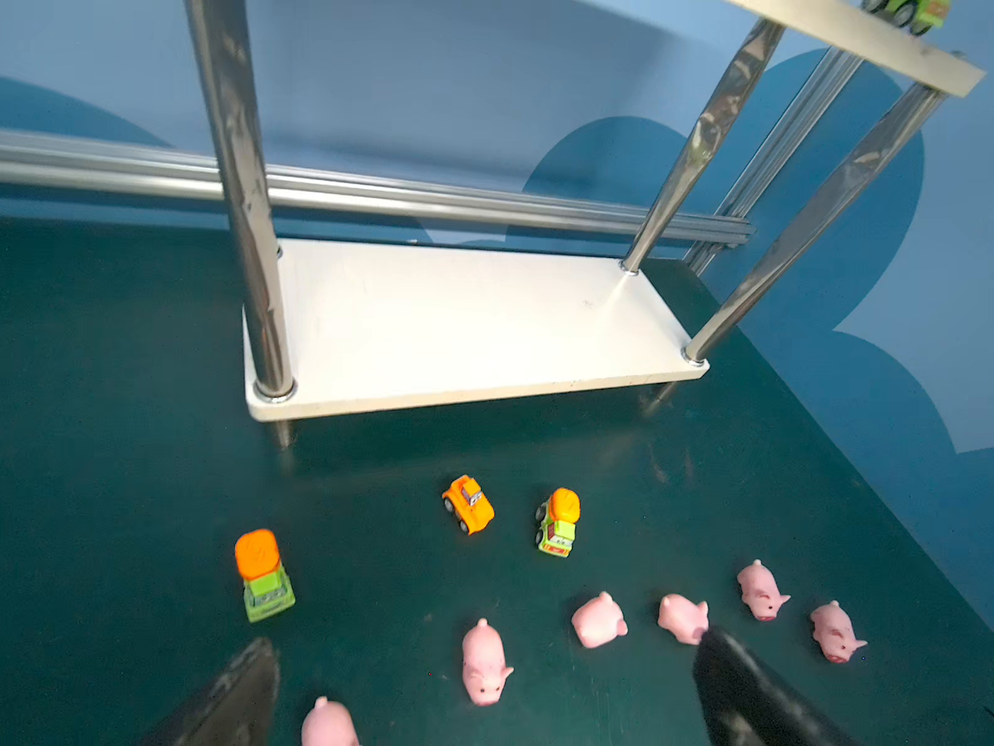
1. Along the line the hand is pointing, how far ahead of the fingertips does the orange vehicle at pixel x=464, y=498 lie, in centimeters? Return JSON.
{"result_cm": 22.7}
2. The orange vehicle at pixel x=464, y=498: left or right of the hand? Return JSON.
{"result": "left"}
